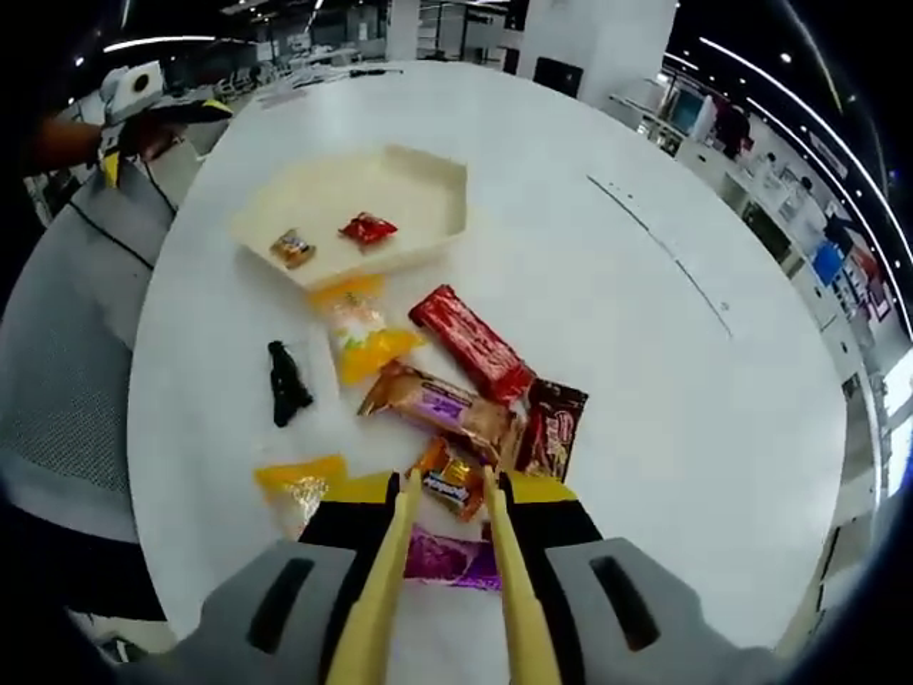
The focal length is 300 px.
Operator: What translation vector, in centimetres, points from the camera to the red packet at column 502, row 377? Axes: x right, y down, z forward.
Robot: (2.9, 1.9, 16.9)
